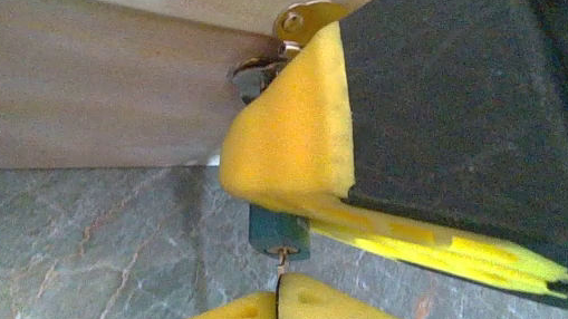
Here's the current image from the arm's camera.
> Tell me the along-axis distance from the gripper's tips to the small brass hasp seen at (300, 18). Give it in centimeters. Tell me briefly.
2.5cm more.
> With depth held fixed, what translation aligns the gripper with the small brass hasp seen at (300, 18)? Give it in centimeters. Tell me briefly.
Move 0.4cm right and 5.4cm up to align with the small brass hasp seen at (300, 18).
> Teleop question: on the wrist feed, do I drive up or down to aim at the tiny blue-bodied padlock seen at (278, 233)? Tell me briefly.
Needs to go up.
